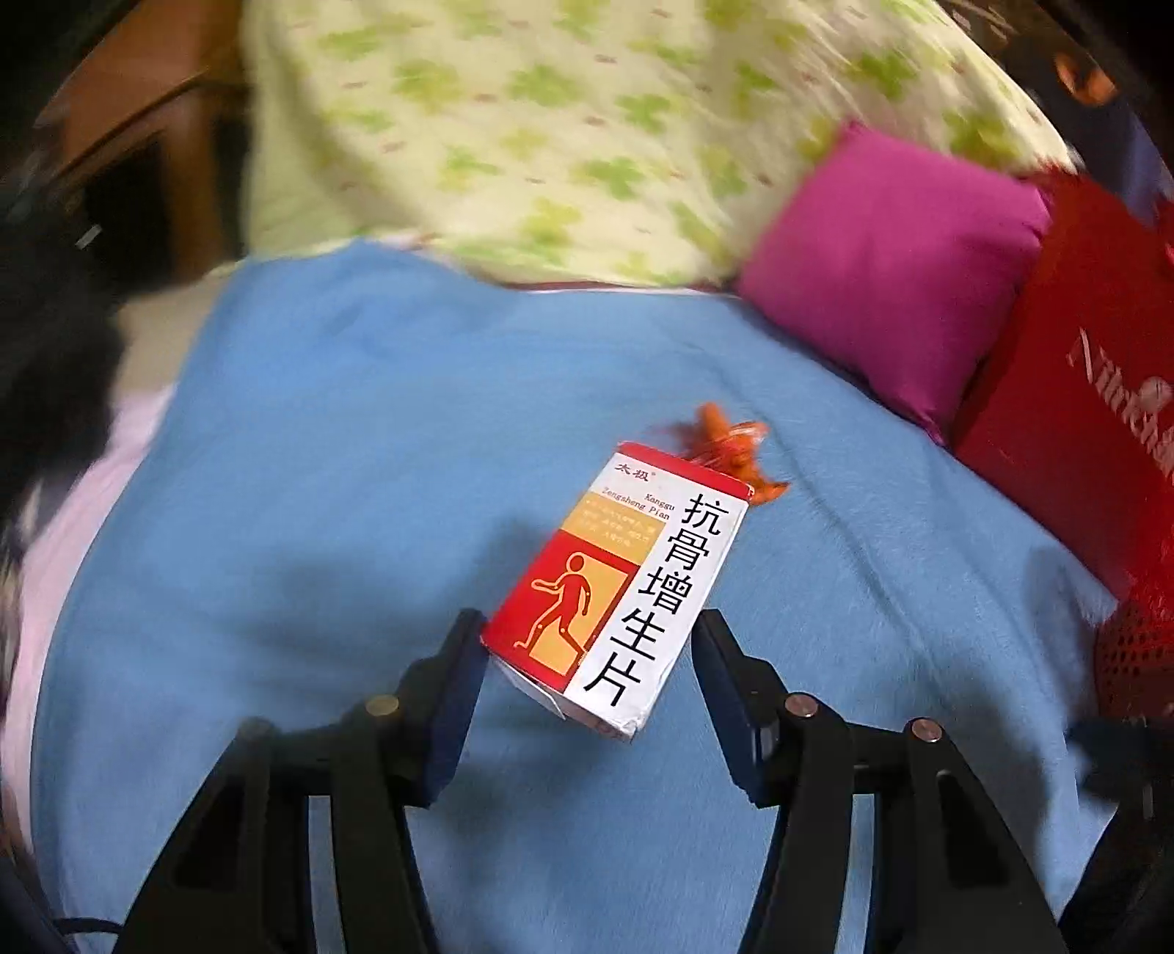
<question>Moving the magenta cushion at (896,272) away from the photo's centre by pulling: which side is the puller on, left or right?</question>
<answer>Right.</answer>
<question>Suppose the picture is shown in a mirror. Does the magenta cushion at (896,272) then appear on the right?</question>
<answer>No.</answer>
